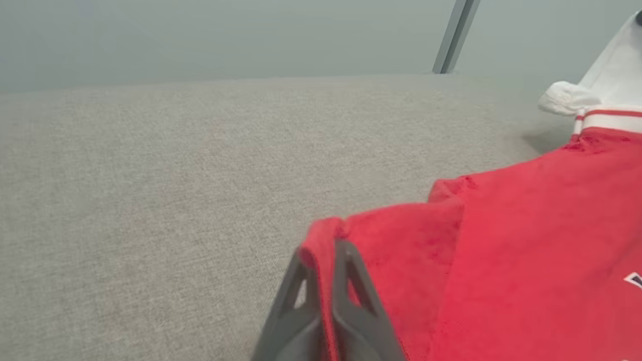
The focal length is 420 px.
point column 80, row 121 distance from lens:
244 mm
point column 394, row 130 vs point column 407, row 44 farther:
point column 407, row 44
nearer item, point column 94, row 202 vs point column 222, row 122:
point column 94, row 202
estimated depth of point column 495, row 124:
330 mm
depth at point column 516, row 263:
190 mm
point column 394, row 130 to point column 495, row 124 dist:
96 mm
